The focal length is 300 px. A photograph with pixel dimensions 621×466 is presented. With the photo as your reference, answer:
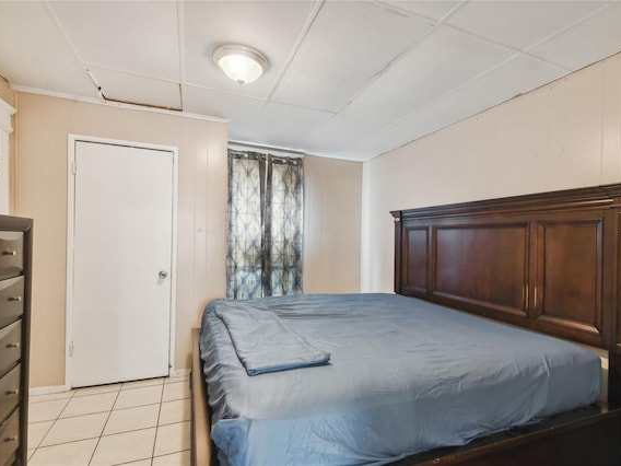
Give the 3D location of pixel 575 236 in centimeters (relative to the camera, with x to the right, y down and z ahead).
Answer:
(164, 2, 188)

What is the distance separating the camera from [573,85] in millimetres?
1987

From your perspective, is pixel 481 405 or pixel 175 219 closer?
pixel 481 405

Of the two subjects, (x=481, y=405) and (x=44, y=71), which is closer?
(x=481, y=405)

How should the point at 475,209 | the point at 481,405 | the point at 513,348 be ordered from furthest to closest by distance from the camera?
the point at 475,209, the point at 513,348, the point at 481,405

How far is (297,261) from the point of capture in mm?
3871

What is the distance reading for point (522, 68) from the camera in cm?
197

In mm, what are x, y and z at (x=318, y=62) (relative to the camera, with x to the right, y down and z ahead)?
(54, -1108, 1981)

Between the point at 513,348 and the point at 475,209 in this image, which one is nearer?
the point at 513,348

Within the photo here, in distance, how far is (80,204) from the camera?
2.56m

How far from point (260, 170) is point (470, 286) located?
258 centimetres

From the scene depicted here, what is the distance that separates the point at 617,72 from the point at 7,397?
11.1 feet

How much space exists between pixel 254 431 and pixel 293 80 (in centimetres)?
213

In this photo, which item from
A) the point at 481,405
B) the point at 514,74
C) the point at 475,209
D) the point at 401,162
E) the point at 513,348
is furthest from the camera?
the point at 401,162

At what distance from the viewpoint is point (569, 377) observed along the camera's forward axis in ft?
5.14

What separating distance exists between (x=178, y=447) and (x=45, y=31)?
2601mm

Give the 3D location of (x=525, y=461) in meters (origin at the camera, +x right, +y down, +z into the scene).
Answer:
(0.96, 1.02, 1.36)

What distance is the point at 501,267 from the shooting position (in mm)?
2324

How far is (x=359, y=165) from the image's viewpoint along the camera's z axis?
434 cm

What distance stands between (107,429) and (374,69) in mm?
3018

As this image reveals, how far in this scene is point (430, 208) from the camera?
2.98 meters

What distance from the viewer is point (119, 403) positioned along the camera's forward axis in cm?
239

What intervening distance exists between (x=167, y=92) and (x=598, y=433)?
351cm
